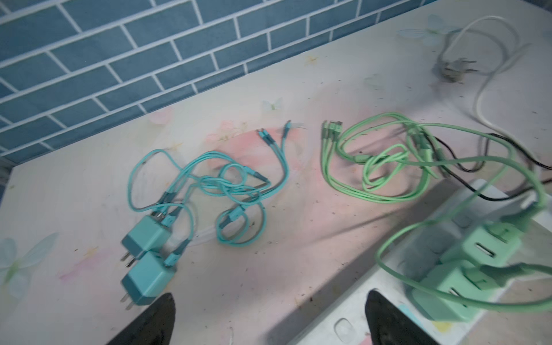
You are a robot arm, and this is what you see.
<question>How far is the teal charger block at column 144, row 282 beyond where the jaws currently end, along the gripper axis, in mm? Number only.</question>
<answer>101</answer>
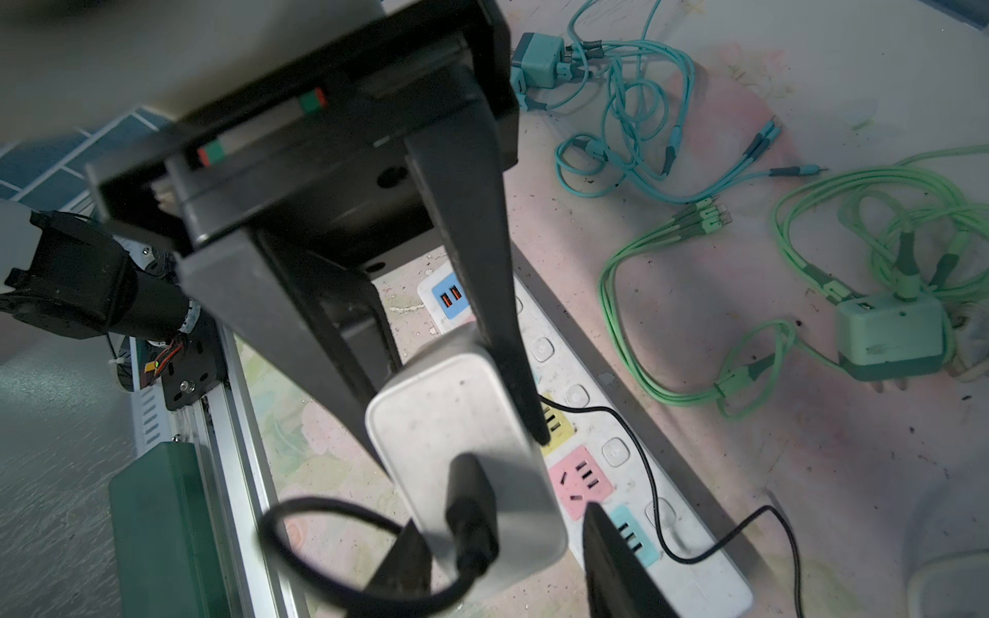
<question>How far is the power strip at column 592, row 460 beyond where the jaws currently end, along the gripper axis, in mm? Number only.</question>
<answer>111</answer>
